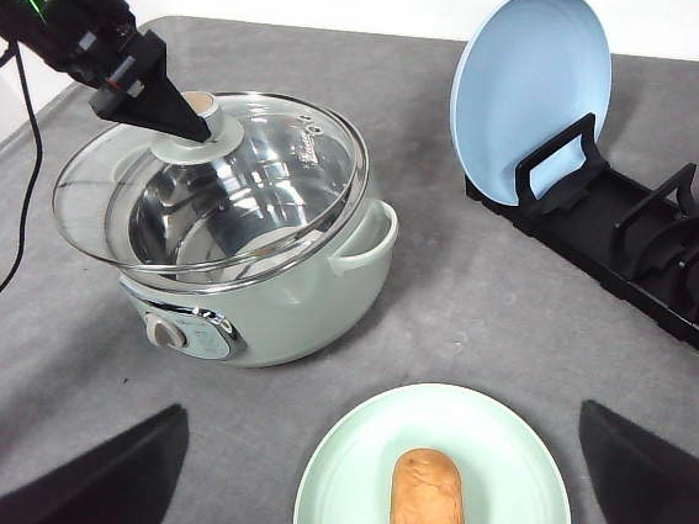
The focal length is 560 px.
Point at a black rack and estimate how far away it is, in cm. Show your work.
Pixel: (651, 248)
Opposite edges: (613, 293), (693, 177)
Size in the image = √((693 - 613)² + (293 - 177)²) = 141 px
Physical size ≈ 12.7 cm
Distance from the camera = focal length · physical size / size in the image = 560 · 12.7 / 141 = 50.4 cm
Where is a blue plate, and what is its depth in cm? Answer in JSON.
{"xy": [534, 72], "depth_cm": 54.9}
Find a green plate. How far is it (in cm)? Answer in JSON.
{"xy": [517, 511], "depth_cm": 41.1}
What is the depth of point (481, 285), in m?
0.546
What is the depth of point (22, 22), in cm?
36.9
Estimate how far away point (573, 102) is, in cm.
58.0
